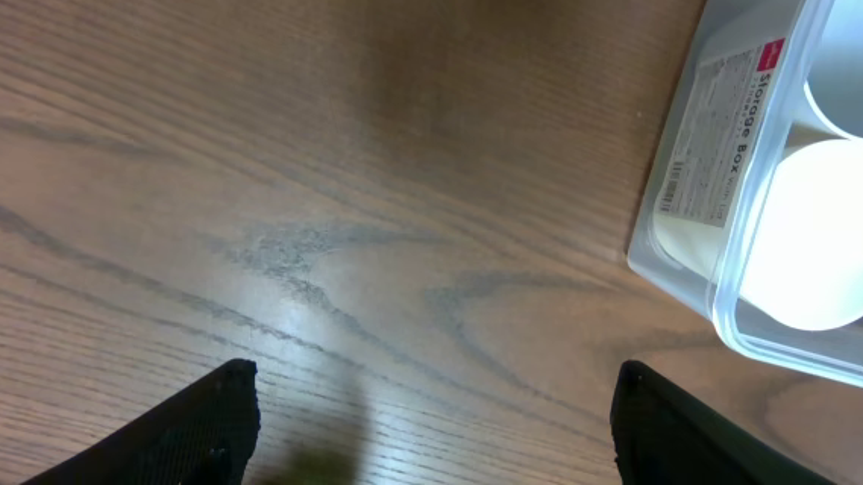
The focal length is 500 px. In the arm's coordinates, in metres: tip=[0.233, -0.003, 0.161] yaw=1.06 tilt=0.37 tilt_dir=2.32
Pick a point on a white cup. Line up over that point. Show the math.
White cup: at (854, 100)
Going straight down, the gripper lands at: (393, 246)
Error right in the image ≈ 0.198 m
Error up in the image ≈ 0.073 m
Image right, in the arm's axes = (cos(yaw), sin(yaw)) = (cos(1.06), sin(1.06)) = (0.489, 0.872)
Image up, in the arm's axes = (-sin(yaw), cos(yaw)) = (-0.872, 0.489)
Move = error right · image right + error up · image up = 0.198 · (0.489, 0.872) + 0.073 · (-0.872, 0.489) = (0.033, 0.208) m
Target = tip + move = (0.233, -0.003) + (0.033, 0.208) = (0.266, 0.205) m
Length of the move = √(0.033² + 0.208²) = 0.211 m
Lined up before moving (within 0.02 m)? 0.211 ≥ 0.02, so no
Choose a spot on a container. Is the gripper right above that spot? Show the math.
Container: at (766, 12)
Going straight down, the gripper lands at: (393, 246)
Error right in the image ≈ 0.161 m
Error up in the image ≈ 0.112 m
Image right, in the arm's axes = (cos(yaw), sin(yaw)) = (cos(1.06), sin(1.06)) = (0.489, 0.872)
Image up, in the arm's axes = (-sin(yaw), cos(yaw)) = (-0.872, 0.489)
Move = error right · image right + error up · image up = 0.161 · (0.489, 0.872) + 0.112 · (-0.872, 0.489) = (-0.019, 0.195) m
Target = tip + move = (0.233, -0.003) + (-0.019, 0.195) = (0.214, 0.192) m
Length of the move = √((-0.019)² + 0.195²) = 0.196 m
Lined up (within 0.02 m)? 0.196 ≥ 0.02, so no
